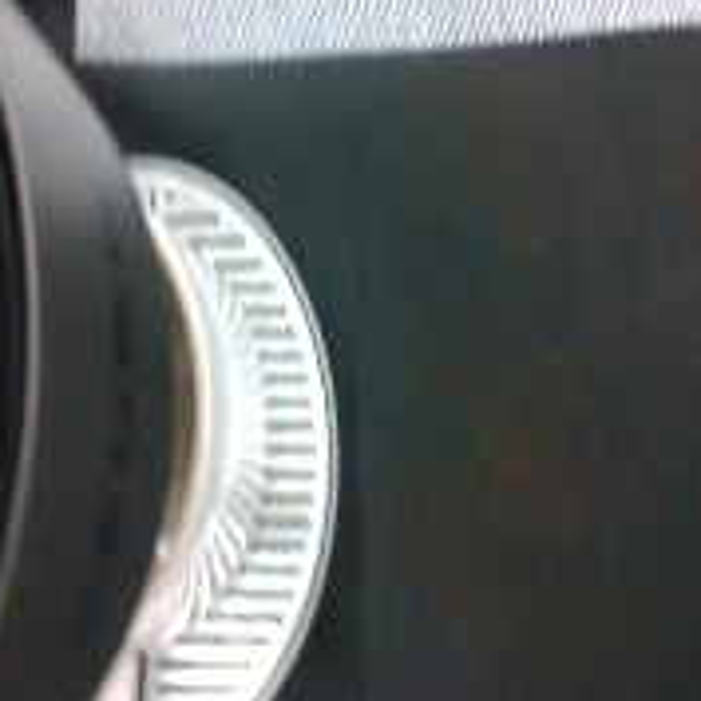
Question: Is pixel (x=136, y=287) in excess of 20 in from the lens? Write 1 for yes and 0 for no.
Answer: 0

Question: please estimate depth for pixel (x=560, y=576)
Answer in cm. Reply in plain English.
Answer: Pixel (x=560, y=576) is at a depth of 37.3 cm.

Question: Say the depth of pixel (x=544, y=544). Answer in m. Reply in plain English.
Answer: In this image, the depth of pixel (x=544, y=544) is roughly 0.374 m.

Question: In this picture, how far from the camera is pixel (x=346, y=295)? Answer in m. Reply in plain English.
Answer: From the lens, pixel (x=346, y=295) is about 0.385 m away.

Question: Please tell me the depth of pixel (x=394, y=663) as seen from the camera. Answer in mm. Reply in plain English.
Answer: Pixel (x=394, y=663) sits 374 mm from the camera.

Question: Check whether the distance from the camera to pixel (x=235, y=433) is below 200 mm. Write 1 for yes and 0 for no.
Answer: 0

